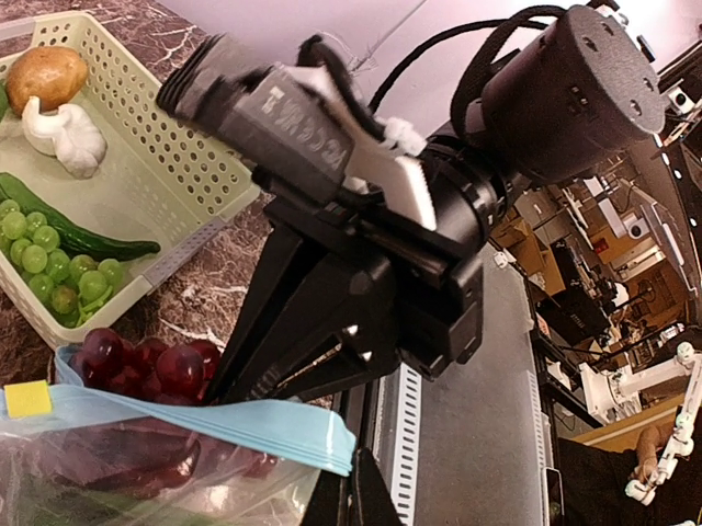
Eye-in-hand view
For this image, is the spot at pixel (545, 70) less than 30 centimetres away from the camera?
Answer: yes
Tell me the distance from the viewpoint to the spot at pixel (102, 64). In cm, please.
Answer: 29.0
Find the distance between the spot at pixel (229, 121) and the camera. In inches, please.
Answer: 3.0
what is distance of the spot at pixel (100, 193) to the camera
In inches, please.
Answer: 11.3
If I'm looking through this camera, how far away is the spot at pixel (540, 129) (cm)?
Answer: 11.9
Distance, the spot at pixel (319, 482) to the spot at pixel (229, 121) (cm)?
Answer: 8.2
